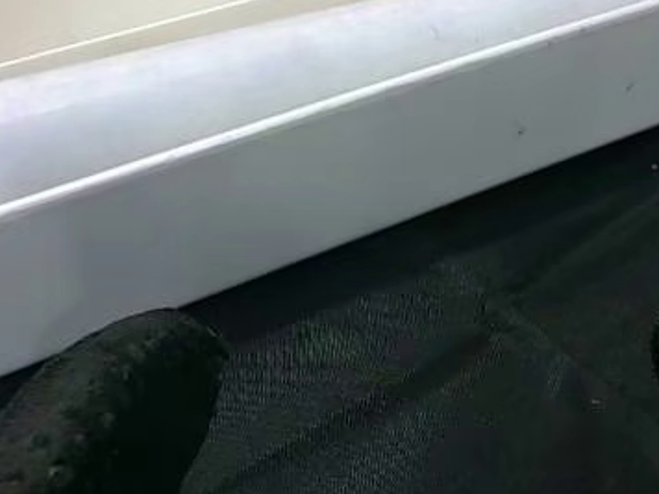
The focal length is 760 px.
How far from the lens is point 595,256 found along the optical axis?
158mm

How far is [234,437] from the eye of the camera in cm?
13.3

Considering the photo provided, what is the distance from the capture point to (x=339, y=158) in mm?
135

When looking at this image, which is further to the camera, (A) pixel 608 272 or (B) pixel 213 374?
(A) pixel 608 272

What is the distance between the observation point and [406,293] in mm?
153

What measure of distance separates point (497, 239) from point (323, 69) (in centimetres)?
5.8

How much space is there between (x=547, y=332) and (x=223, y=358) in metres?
0.07

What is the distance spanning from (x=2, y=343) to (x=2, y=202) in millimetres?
27

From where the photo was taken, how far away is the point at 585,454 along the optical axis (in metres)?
0.13

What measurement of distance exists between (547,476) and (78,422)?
8.5 centimetres

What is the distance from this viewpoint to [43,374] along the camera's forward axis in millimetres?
74

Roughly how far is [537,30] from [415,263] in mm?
53

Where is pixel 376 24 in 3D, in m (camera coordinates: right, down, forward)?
(0.008, -0.039, 0.132)

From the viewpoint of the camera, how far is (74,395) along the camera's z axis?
7.0cm

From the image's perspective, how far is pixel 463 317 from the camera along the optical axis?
0.15 m

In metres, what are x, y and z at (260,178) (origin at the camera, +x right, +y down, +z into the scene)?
(-0.012, -0.012, 0.129)

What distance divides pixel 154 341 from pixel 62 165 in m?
0.05

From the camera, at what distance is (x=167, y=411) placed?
0.08 m

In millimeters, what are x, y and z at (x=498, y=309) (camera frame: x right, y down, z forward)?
(34, 13, 150)

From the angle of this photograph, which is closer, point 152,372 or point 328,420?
point 152,372
